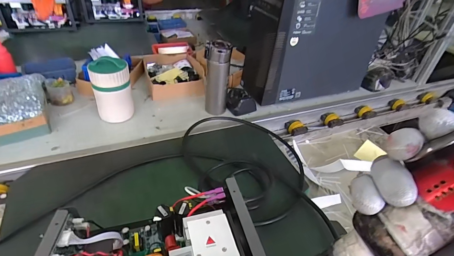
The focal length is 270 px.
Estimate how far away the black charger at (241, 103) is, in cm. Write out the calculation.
Edges: (225, 102), (255, 102)
Actual size: about 9.1 cm
Size in the image = 255 - 225 = 30 px
Distance = focal length * actual size / size in the image = 270 * 9.1 / 30 = 81.9 cm
